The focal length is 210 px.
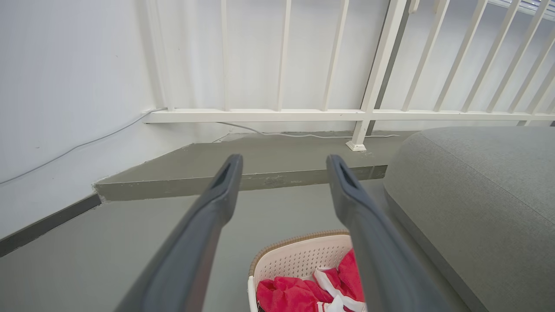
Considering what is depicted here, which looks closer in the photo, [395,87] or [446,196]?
[446,196]

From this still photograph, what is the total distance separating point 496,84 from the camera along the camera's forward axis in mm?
1038

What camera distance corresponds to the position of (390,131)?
1195mm

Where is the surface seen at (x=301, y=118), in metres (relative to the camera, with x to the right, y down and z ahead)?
(0.097, -0.123, 0.841)

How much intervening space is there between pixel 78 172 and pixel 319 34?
40.05 inches

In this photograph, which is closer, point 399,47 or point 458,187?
point 458,187

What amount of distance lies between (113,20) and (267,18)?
0.546m

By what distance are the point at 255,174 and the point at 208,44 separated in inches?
20.99

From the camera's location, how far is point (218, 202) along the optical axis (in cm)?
7.8

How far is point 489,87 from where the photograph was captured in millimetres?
1042

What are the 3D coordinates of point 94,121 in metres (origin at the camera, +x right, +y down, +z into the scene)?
(-0.523, -0.080, 0.591)

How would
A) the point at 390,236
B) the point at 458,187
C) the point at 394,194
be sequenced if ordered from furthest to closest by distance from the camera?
the point at 394,194 → the point at 458,187 → the point at 390,236

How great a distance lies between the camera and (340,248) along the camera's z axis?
1.664 ft

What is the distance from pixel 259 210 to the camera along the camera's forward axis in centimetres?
71.7

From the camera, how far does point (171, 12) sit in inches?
26.05

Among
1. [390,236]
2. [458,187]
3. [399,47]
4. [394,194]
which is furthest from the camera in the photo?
[399,47]

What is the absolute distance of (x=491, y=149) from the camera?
0.486 metres

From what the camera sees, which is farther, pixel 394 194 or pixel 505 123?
pixel 505 123

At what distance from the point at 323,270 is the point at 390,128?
96.4 centimetres

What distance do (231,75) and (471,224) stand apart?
0.942m

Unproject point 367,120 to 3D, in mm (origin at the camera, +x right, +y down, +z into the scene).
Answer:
(395, -128, 920)

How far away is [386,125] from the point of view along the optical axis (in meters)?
1.187

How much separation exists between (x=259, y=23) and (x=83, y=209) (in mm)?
920
